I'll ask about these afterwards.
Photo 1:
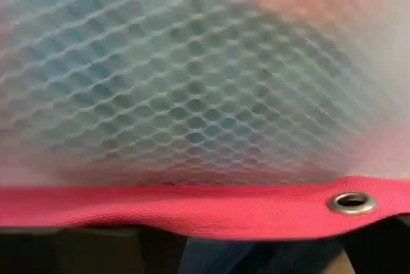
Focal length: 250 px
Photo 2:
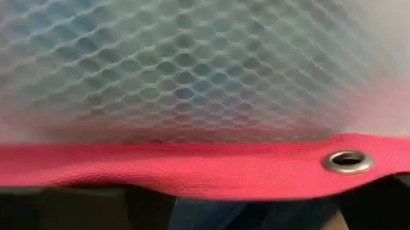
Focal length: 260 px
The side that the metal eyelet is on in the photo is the right.
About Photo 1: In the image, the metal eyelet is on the right.
